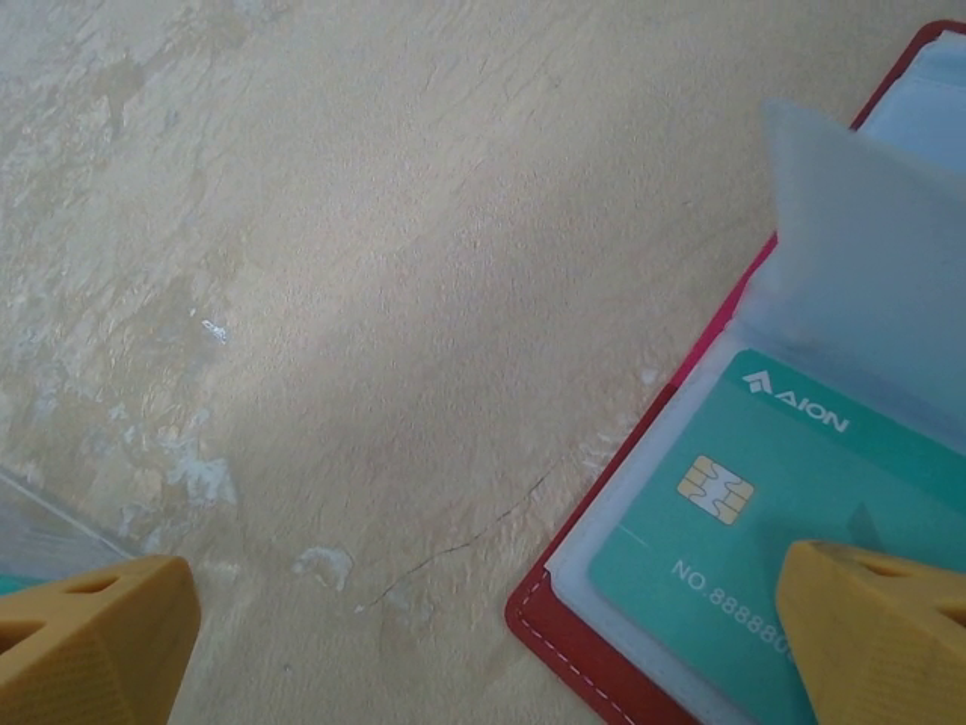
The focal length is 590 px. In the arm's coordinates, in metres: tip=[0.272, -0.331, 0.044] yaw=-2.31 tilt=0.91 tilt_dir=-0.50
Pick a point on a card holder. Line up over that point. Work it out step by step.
Card holder: at (566, 657)
Where the gripper would land: (521, 583)
Offset right in the picture ≈ 0.008 m
Offset up in the picture ≈ -0.013 m
Picture right, in the arm's axes = (cos(yaw), sin(yaw)) = (cos(-2.31), sin(-2.31)) = (-0.674, -0.739)
Picture up, in the arm's axes = (-sin(yaw), cos(yaw)) = (0.739, -0.674)
Move = offset right × picture right + offset up × picture up = 0.008 × (-0.674, -0.739) + (-0.013) × (0.739, -0.674) = (-0.015, 0.003) m
Target = tip + move = (0.272, -0.331) + (-0.015, 0.003) = (0.257, -0.328) m
Distance to move = √((-0.015)² + 0.003²) = 0.015 m
Lined up to begin with (within 0.02 m)? 0.015 < 0.02, so yes
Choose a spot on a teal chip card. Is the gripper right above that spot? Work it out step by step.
Teal chip card: at (785, 500)
Where the gripper would land: (521, 583)
Offset right in the picture ≈ 0.049 m
Offset up in the picture ≈ 0.012 m
Picture right, in the arm's axes = (cos(yaw), sin(yaw)) = (cos(-2.31), sin(-2.31)) = (-0.674, -0.739)
Picture up, in the arm's axes = (-sin(yaw), cos(yaw)) = (0.739, -0.674)
Move = offset right × picture right + offset up × picture up = 0.049 × (-0.674, -0.739) + 0.012 × (0.739, -0.674) = (-0.024, -0.044) m
Target = tip + move = (0.272, -0.331) + (-0.024, -0.044) = (0.248, -0.375) m
Distance to move = √((-0.024)² + (-0.044)²) = 0.050 m
Lined up (within 0.02 m)? 0.050 ≥ 0.02, so no
